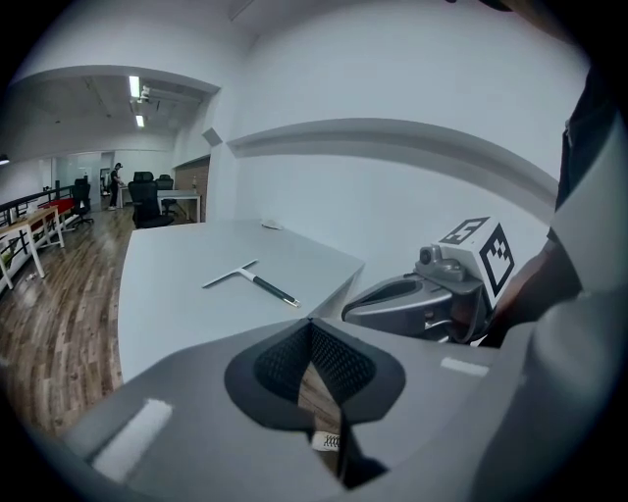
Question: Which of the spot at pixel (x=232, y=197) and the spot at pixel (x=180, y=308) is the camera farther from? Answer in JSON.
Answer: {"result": "spot at pixel (x=232, y=197)"}

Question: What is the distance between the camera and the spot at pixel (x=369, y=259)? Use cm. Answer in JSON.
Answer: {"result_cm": 85.8}

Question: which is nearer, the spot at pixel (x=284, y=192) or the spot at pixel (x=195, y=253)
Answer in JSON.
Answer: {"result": "spot at pixel (x=195, y=253)"}

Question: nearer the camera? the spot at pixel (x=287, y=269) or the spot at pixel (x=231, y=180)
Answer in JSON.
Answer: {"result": "spot at pixel (x=287, y=269)"}

